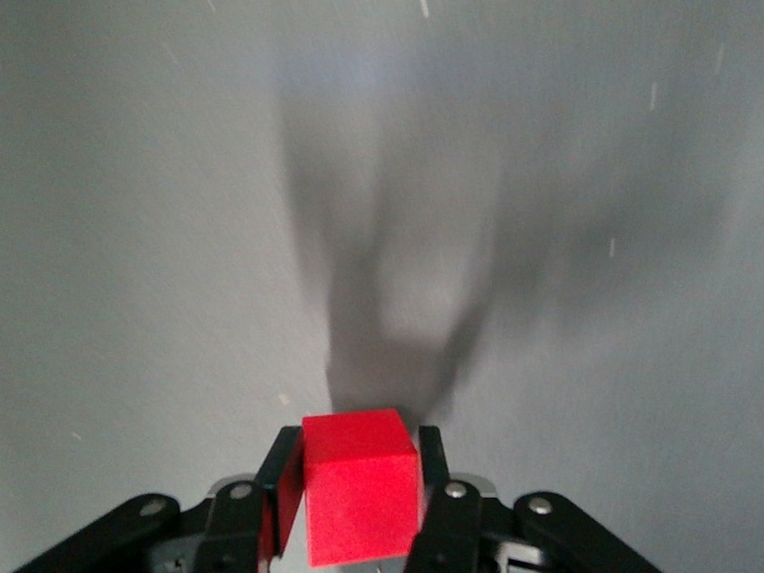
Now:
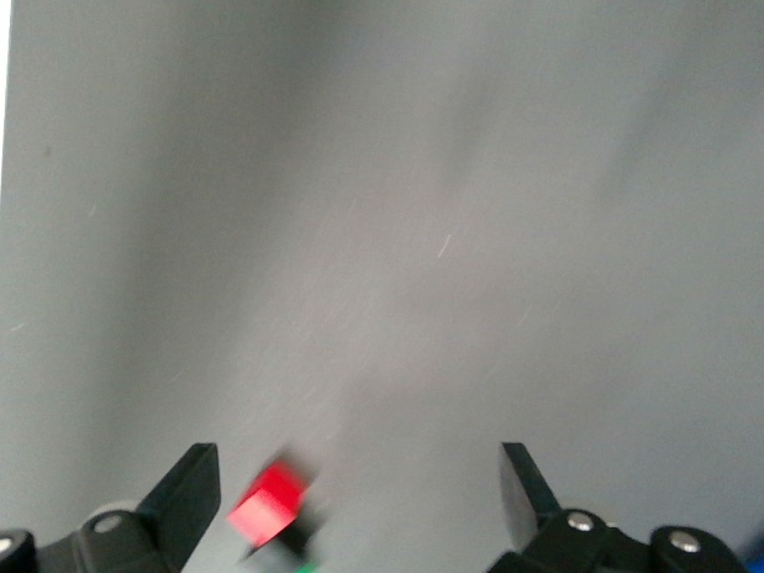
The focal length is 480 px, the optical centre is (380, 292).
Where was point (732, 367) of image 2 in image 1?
out of view
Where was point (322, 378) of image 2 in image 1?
[309, 351]
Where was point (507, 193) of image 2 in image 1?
out of view
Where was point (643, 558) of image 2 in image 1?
on the gripper
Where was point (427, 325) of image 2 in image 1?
[462, 179]
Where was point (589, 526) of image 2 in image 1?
on the gripper
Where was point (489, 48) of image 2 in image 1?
out of view
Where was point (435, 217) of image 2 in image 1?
out of view
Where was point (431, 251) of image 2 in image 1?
[415, 10]
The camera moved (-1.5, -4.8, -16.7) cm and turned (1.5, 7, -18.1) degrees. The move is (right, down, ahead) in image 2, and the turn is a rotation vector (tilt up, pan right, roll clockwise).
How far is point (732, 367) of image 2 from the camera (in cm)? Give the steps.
Match in image 1: out of view, so can't triangulate
Depth ≈ 30.6 cm
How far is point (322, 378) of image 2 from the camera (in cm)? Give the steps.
Match in image 1: (309, 351)
Lens distortion: small
Corrected for the turn = (309, 351) rotated by (-1.5, -7, 18.1) degrees = (231, 330)
Disparity in x = 231 - 322 = -91 px
Pixels from centre = 231 - 380 = -149 px
Depth = (focal length × move right - pixels from centre × move ahead) / disparity = (480 × (-1.5) - (-149) × (-16.7)) / (-91) = (-720 - 2488.3) / (-91) = -3208.3 / (-91) = 35.3 cm
